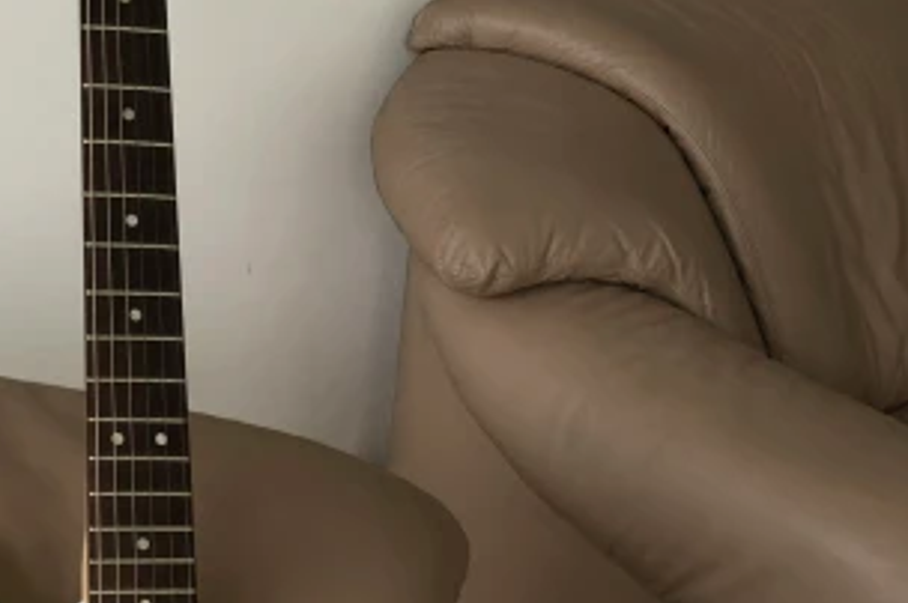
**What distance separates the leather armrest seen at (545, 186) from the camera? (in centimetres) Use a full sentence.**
Measured from the camera, the leather armrest seen at (545, 186) is 161.0 centimetres away.

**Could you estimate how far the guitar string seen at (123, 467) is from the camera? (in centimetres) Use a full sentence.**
The guitar string seen at (123, 467) is at a depth of 115.6 centimetres.

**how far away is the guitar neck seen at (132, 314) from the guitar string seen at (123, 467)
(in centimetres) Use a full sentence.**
Going straight from the guitar string seen at (123, 467) to the guitar neck seen at (132, 314) covers 7.9 centimetres.

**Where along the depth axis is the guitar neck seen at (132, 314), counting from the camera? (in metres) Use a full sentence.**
From the viewpoint of this photo, the guitar neck seen at (132, 314) is 1.167 metres away.

